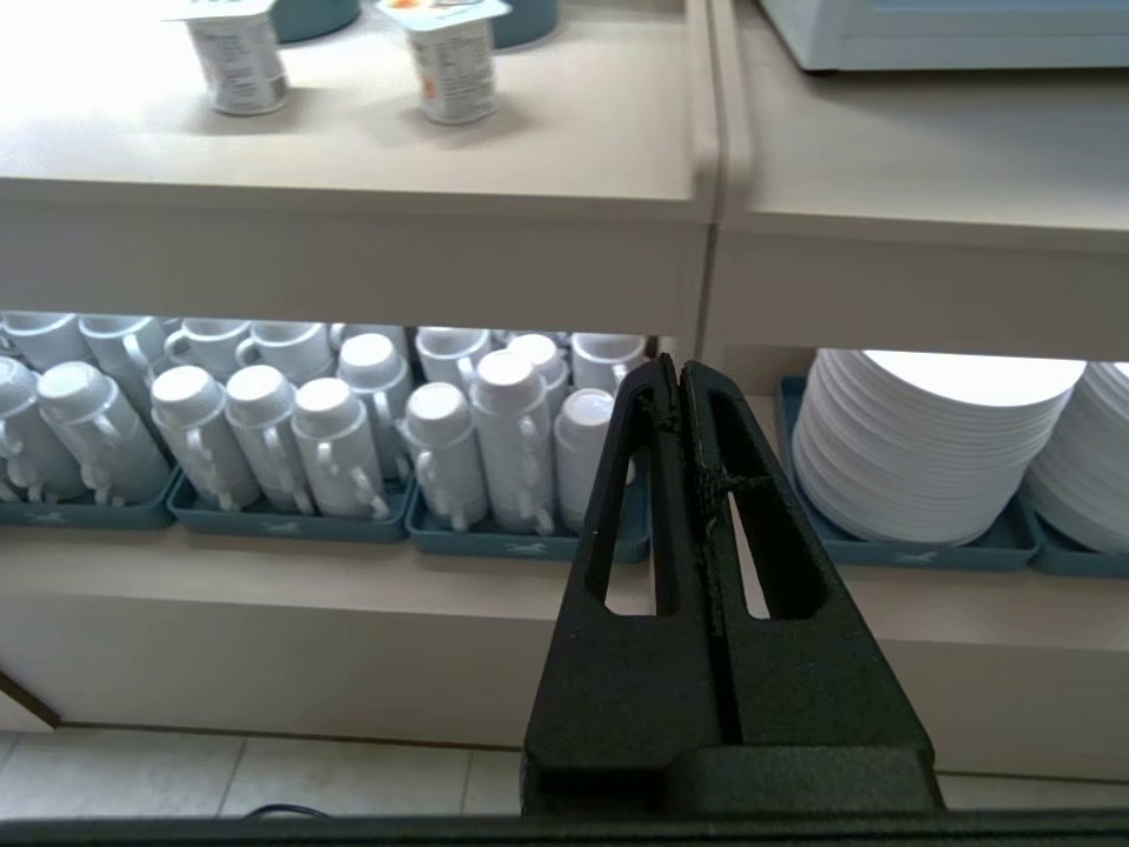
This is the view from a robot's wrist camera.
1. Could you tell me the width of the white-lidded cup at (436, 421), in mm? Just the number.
68
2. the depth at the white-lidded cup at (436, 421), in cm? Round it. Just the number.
76
